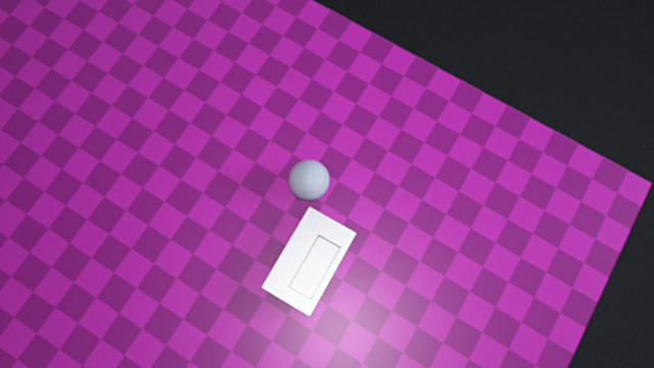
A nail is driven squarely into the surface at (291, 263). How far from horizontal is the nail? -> 90°
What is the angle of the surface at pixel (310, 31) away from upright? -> 90°
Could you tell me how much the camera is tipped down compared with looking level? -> 76°
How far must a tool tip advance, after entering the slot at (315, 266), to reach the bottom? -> 0.4 inches
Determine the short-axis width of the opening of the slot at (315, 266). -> 0.9 inches
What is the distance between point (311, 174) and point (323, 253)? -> 2.8 inches
